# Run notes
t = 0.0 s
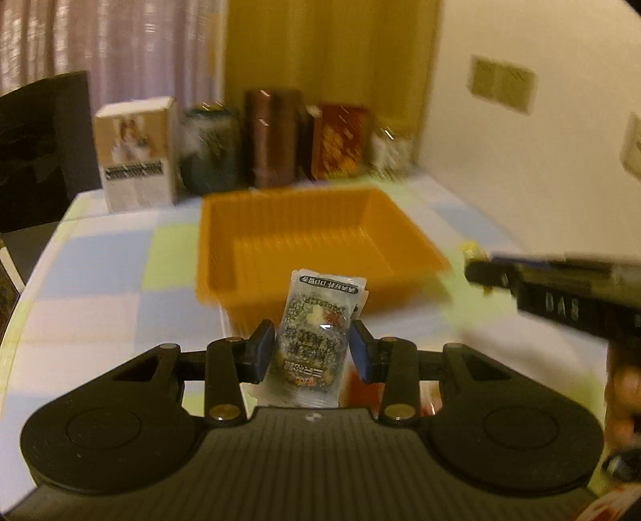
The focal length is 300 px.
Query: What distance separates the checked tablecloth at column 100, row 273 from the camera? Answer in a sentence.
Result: Relative to the camera, the checked tablecloth at column 100, row 273 sits at a depth of 0.337 m.
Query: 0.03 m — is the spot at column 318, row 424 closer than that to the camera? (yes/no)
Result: no
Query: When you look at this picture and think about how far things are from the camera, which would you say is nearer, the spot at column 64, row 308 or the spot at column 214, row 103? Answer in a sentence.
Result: Of the spot at column 64, row 308 and the spot at column 214, row 103, nearest the camera position is the spot at column 64, row 308.
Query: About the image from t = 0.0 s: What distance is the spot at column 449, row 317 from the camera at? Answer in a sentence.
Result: The camera is separated from the spot at column 449, row 317 by 0.338 m.
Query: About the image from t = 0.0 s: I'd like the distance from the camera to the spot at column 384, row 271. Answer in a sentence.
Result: Measured from the camera, the spot at column 384, row 271 is 0.400 m away.
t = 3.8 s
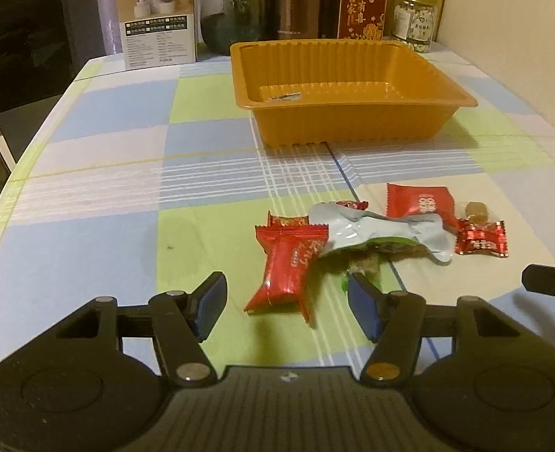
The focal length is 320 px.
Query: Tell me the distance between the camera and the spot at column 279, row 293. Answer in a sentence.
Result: The range from the camera to the spot at column 279, row 293 is 0.194 m.
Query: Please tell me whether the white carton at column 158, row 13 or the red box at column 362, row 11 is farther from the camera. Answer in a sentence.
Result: Between the white carton at column 158, row 13 and the red box at column 362, row 11, the object deeper in the scene is the red box.
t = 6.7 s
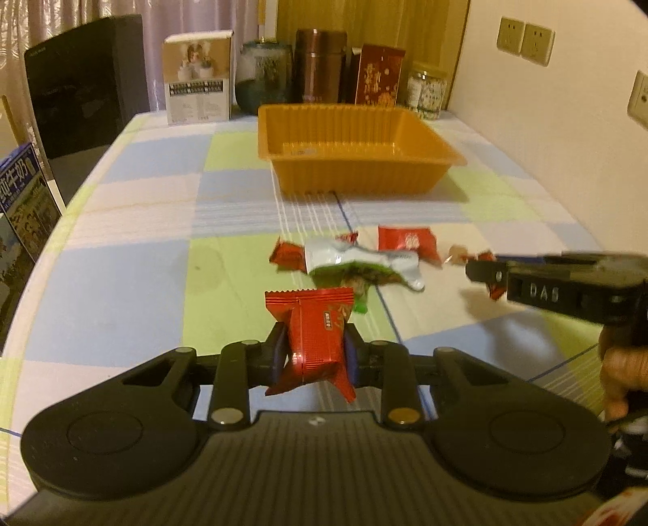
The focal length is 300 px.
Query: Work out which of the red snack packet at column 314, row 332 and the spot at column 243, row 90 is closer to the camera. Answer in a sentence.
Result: For the red snack packet at column 314, row 332 versus the spot at column 243, row 90, closer to the camera is the red snack packet at column 314, row 332.
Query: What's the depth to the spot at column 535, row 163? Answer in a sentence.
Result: The distance between the lens and the spot at column 535, row 163 is 0.508 m.
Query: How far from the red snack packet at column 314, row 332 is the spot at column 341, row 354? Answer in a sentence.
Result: A string stretched from the spot at column 341, row 354 to the red snack packet at column 314, row 332 would measure 0.017 m.
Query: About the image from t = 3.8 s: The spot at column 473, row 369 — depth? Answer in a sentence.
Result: From where the picture was taken, the spot at column 473, row 369 is about 0.056 m away.
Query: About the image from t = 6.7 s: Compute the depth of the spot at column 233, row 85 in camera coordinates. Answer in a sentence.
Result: As far as I can tell, the spot at column 233, row 85 is 0.543 m from the camera.
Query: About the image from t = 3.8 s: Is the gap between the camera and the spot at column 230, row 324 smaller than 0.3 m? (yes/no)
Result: yes
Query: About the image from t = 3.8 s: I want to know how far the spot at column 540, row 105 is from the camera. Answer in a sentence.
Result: The spot at column 540, row 105 appears at a camera distance of 0.438 m.
